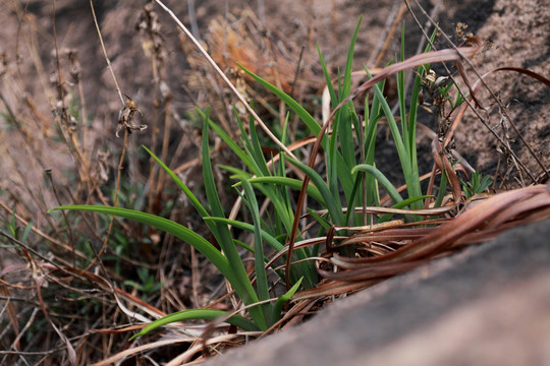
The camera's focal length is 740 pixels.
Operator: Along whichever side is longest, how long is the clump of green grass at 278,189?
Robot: 0.373 m, roughly.
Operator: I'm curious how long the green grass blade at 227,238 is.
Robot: It measures roughly 0.193 m.
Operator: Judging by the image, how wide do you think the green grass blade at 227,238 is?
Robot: The green grass blade at 227,238: about 0.011 m.
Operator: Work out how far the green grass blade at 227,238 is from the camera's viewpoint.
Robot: Roughly 0.651 m.
